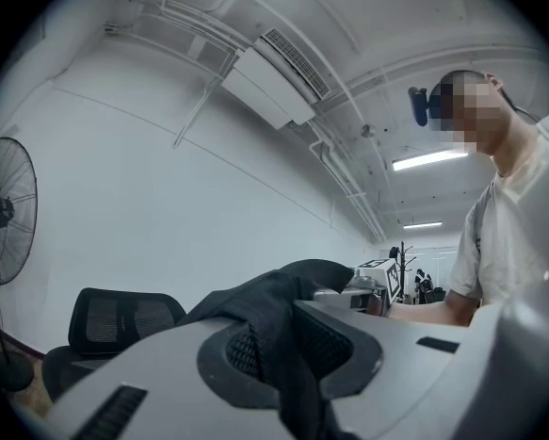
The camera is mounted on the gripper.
[request] The point at x=240, y=114 — depth?
1) 1.53 m
2) 0.80 m
[reply] 1
[request] Which sits in front relative to the camera, the point at x=217, y=138 or the point at x=404, y=223?
1) the point at x=404, y=223
2) the point at x=217, y=138
[reply] 2
[request] Is the point at x=234, y=190 nearer the camera than the point at x=404, y=178 is?
1) Yes
2) No
[reply] 1
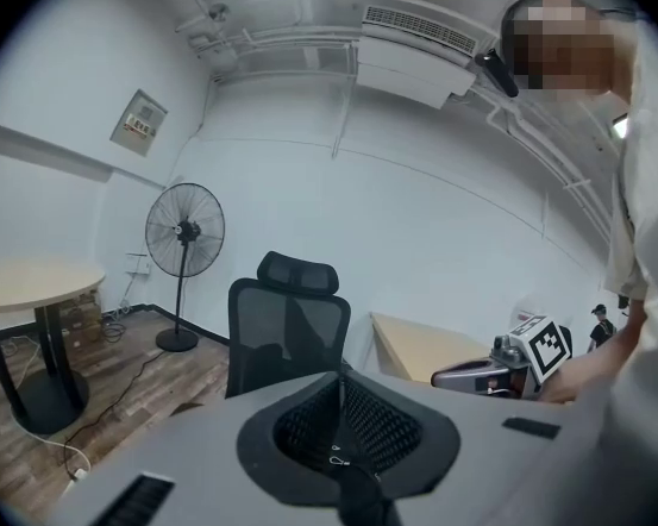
[request] The point at x=325, y=287 — depth?
1) 0.49 m
2) 1.30 m
3) 0.80 m
[reply] 3
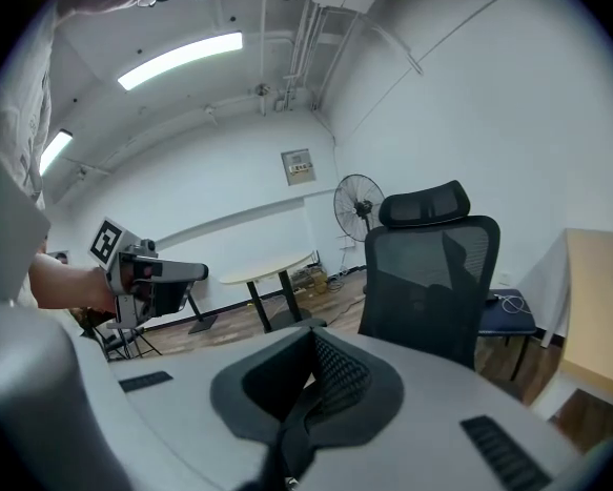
[request] The point at x=228, y=161 — depth?
1) 6.75 m
2) 3.14 m
3) 2.14 m
4) 4.60 m
[reply] 3
